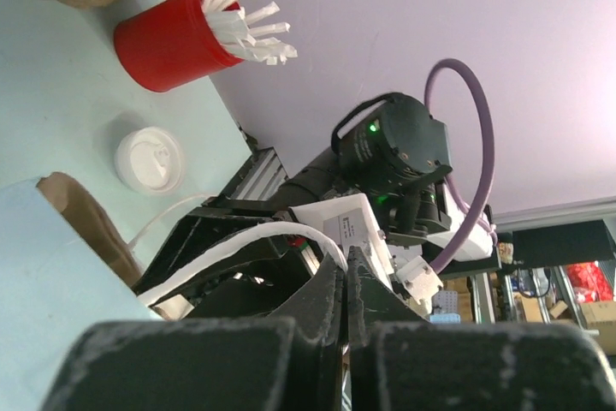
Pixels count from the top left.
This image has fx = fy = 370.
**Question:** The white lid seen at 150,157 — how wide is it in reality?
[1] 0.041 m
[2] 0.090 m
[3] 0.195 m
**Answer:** 2

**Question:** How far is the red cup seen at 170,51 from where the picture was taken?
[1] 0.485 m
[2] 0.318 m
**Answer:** 1

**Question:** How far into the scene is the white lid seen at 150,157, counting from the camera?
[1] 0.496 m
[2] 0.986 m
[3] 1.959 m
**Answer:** 1

